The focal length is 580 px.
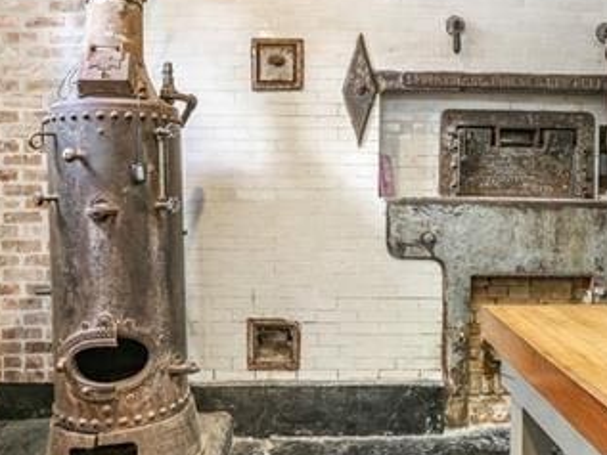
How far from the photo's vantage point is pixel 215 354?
3.05 meters

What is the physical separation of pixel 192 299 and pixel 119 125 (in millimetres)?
1152

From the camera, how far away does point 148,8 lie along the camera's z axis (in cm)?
294

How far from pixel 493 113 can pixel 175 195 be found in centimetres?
173

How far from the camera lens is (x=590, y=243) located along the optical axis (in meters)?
2.98

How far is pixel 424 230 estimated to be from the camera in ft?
9.76

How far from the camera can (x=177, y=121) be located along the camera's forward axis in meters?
2.39

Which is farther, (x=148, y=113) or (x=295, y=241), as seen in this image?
(x=295, y=241)

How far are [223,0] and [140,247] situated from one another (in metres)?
1.43

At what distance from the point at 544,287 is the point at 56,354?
2379mm

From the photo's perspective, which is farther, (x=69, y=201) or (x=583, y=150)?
(x=583, y=150)

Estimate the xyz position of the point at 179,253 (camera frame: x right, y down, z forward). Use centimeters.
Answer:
(-51, 10, 245)

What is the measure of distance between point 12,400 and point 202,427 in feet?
3.63

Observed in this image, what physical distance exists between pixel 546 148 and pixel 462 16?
856 millimetres

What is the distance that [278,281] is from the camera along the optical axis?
302 centimetres

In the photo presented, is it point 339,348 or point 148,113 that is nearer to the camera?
point 148,113

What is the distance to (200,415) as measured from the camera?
9.67ft

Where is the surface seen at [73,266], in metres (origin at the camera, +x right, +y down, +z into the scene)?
(-0.85, 0.14, 2.22)

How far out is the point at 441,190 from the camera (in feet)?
10.1

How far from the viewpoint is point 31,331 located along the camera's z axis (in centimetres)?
314

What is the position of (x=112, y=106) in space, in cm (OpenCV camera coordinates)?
(-70, -45, 215)
